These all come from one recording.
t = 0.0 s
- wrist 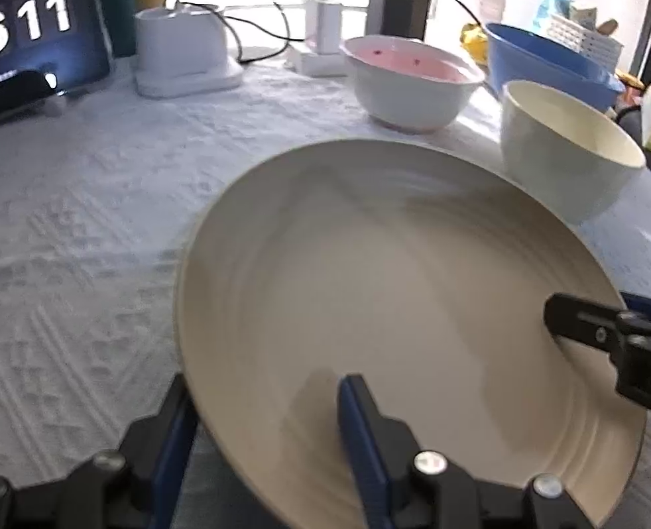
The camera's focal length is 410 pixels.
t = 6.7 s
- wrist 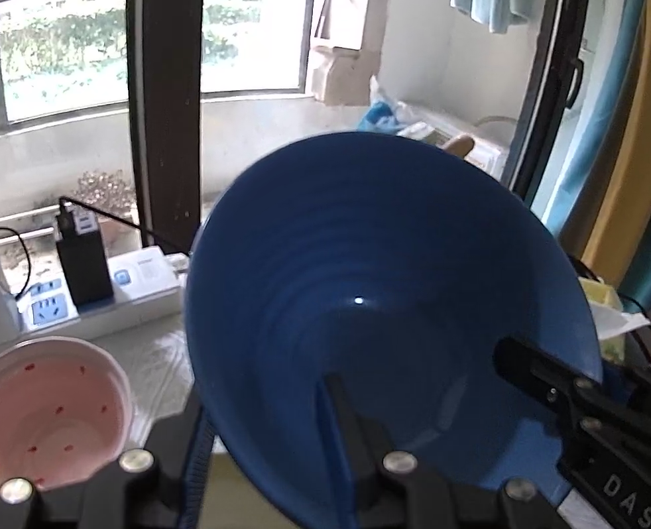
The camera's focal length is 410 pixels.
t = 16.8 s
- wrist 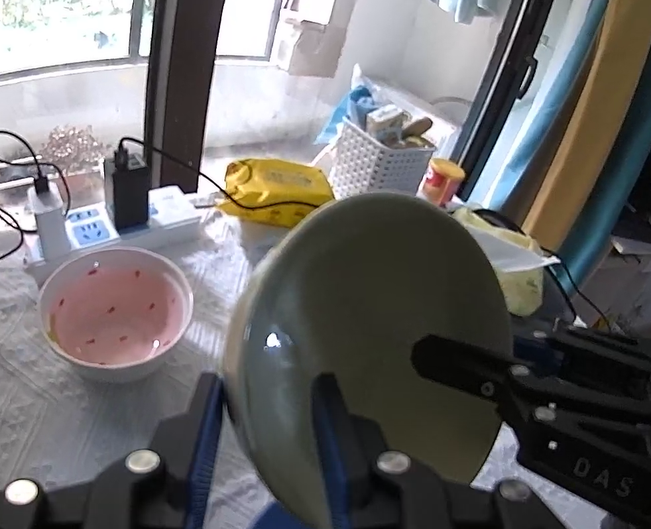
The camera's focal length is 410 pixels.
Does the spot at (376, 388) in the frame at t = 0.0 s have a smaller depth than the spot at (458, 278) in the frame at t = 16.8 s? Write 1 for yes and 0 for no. 1
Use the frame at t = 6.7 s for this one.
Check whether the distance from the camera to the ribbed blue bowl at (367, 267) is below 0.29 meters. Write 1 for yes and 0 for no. 1
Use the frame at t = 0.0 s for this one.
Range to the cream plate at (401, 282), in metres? 0.176
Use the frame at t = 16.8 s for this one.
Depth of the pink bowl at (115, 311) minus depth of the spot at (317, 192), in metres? -0.133
